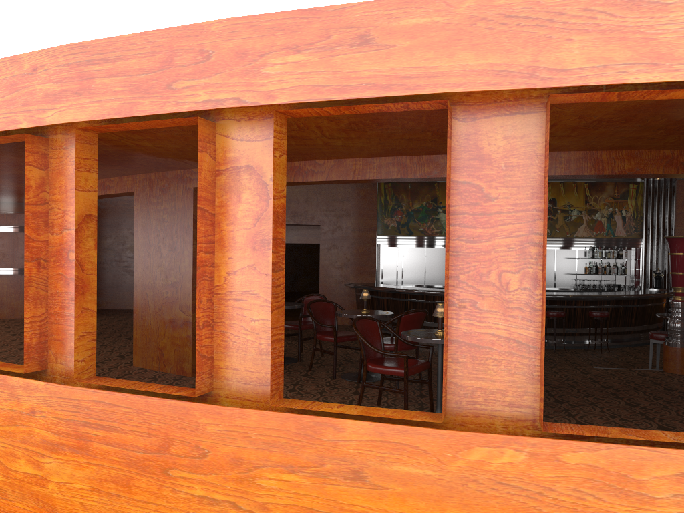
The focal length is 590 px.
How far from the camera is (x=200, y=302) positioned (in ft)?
10.0

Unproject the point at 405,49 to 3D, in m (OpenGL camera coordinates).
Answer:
(0.28, 0.95, -2.61)

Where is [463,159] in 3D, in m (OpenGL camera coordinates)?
(0.57, 0.49, -2.76)

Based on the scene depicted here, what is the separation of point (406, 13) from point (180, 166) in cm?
412

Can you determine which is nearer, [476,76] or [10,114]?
[476,76]

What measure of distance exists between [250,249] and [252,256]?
0.04 metres

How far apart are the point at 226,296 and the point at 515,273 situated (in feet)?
4.86

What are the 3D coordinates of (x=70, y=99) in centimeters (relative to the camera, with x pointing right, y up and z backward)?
(-150, 91, -327)

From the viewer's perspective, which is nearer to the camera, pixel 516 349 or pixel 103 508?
pixel 516 349

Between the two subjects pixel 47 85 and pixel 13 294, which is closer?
pixel 47 85

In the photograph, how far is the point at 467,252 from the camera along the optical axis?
2760 millimetres

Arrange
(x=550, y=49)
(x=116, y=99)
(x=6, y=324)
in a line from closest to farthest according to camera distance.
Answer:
(x=550, y=49) → (x=116, y=99) → (x=6, y=324)

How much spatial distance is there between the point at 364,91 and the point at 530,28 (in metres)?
0.74

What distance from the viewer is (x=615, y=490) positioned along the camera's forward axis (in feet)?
7.95

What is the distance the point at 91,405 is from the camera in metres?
3.24

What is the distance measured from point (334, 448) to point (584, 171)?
3.43 meters

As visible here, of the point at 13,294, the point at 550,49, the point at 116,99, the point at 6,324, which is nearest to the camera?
the point at 550,49

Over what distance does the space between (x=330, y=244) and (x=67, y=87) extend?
11.3 metres

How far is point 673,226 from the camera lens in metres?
13.6

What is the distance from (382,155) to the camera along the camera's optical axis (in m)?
5.34

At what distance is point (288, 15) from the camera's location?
278cm

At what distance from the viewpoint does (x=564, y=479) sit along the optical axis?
2.47 meters

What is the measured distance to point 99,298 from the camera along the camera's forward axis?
13584 mm
